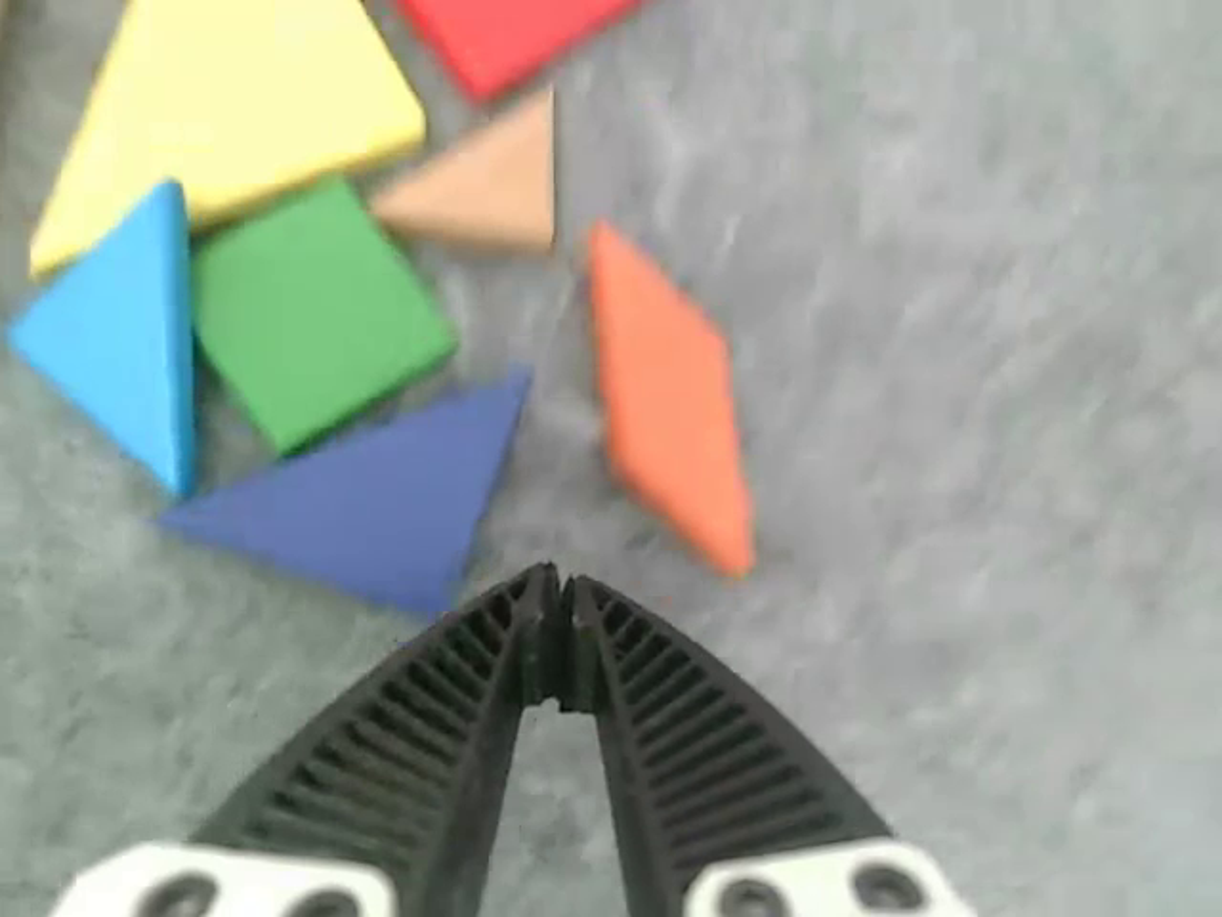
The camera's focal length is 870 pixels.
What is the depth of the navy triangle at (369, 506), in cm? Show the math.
True size ~ 3.1 cm
Edges: (341, 439), (414, 611)
Size in the image = sqrt((414 - 341)**2 + (611 - 439)**2) = 187 px
Distance = focal length * true size / size in the image = 870 * 3.1 / 187 = 14.4 cm
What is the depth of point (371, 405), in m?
0.151
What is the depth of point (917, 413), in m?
0.209
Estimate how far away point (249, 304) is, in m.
0.142
